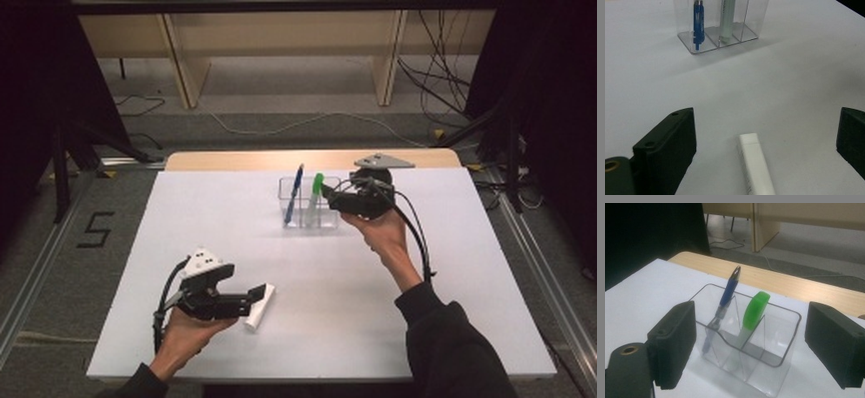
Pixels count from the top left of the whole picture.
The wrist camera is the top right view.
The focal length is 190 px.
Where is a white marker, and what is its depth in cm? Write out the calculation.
Pixel: (757, 173)
Edge pixels: (745, 176), (767, 169)
Apparent span = sqrt((767 - 745)**2 + (176 - 169)**2) = 23 px
True span ~ 2.1 cm
Distance from the camera = focal length * true span / apparent span = 190 * 2.1 / 23 = 17.3 cm
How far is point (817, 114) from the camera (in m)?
0.251
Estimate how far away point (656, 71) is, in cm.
24.2
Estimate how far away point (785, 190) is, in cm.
18.2
